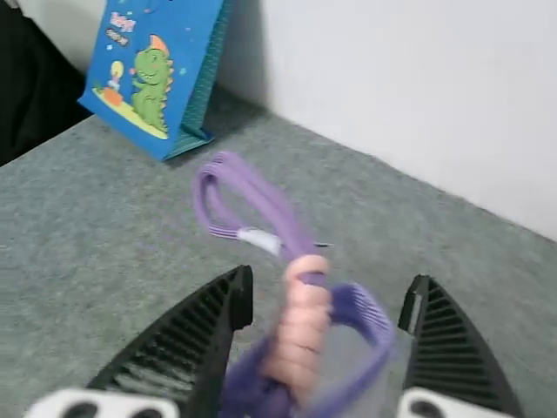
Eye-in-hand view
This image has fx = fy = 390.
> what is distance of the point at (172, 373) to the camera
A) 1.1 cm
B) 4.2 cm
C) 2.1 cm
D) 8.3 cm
D
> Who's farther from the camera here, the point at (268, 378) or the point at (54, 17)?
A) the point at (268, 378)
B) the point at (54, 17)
B
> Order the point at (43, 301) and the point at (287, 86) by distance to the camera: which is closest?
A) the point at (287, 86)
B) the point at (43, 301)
B
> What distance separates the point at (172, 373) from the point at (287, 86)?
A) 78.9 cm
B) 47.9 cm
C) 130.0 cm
B
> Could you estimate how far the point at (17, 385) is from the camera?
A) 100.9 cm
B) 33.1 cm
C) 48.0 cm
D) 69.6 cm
B
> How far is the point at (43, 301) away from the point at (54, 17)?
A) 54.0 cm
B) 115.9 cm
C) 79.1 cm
C
